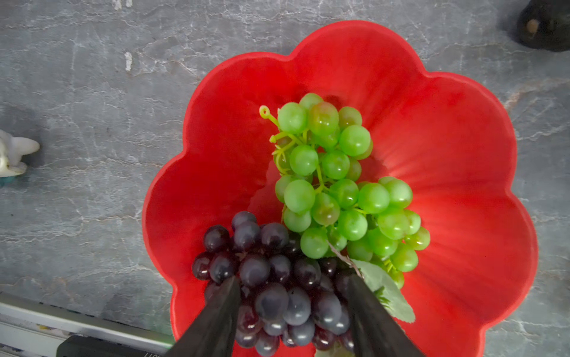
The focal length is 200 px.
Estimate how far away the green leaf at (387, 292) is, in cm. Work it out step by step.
True size ≈ 4.9 cm
Edge pixels: (362, 261), (411, 322)
Size in the image = √((411 − 362)² + (322 − 261)²) = 78 px
Distance from the camera = focal length × true size ÷ size in the image = 200 × 4.9 ÷ 78 = 12.6 cm
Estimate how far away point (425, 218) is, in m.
0.168
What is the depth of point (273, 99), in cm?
14.9
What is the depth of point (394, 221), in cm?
12.5
